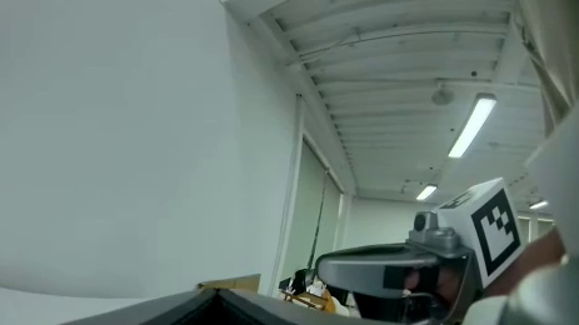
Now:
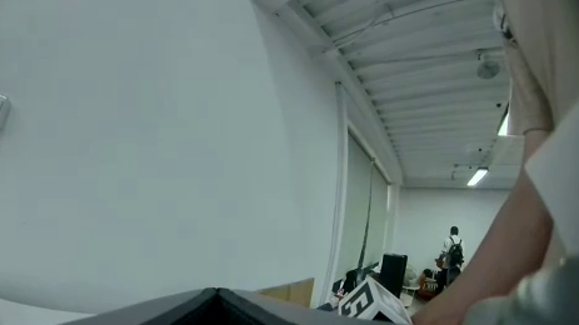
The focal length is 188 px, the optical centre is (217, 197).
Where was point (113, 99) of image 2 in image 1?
[76, 91]
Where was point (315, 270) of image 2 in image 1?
[262, 267]
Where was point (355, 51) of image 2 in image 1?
[319, 68]
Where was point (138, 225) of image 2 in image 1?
[89, 213]
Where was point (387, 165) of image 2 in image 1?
[340, 175]
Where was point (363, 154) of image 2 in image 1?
[318, 163]
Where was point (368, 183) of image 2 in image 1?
[320, 190]
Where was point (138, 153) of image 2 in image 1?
[94, 144]
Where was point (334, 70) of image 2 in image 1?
[296, 83]
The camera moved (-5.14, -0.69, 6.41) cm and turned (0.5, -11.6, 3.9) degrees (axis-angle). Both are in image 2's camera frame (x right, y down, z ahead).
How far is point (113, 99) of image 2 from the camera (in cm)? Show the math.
In image 1: (76, 91)
Lens distortion: too large to triangulate
Depth ≈ 50.6 cm
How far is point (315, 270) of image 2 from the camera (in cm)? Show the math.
In image 1: (262, 267)
Lens distortion: too large to triangulate
Depth ≈ 119.4 cm
